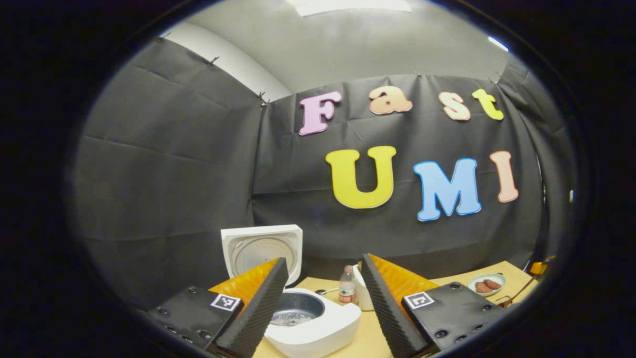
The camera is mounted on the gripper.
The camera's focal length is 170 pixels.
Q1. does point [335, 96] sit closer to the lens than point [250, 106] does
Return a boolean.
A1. true

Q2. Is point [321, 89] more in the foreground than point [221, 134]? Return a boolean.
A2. false

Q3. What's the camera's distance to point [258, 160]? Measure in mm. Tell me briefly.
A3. 1141 mm from the camera.

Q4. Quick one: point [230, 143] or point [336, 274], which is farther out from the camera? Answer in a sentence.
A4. That's point [230, 143].

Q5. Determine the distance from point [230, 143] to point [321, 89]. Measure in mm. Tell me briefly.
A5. Somewhere around 764 mm.

